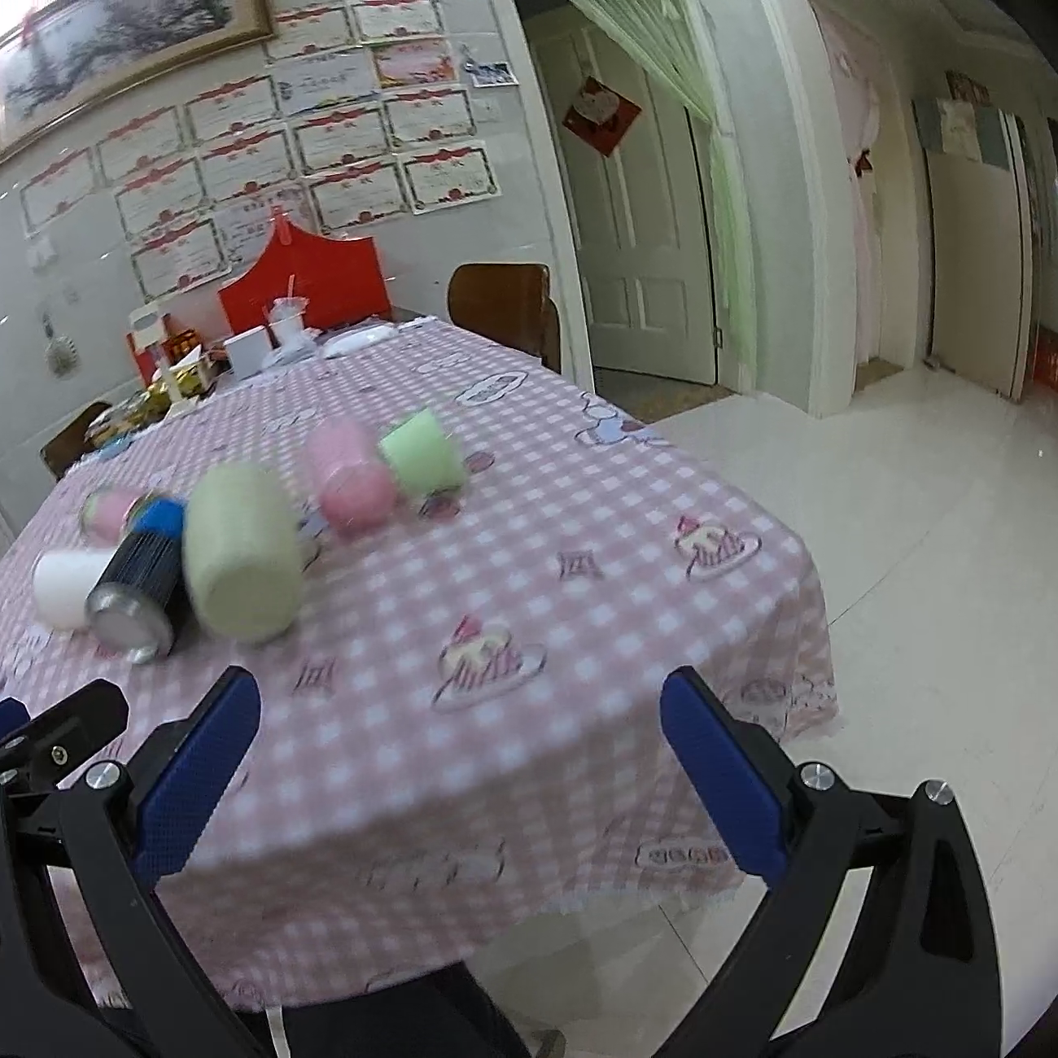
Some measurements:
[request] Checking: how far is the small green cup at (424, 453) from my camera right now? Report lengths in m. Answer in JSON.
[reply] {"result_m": 0.340}
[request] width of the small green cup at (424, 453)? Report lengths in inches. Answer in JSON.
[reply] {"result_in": 1.9}
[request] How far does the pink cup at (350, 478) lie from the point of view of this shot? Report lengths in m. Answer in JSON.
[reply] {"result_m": 0.330}
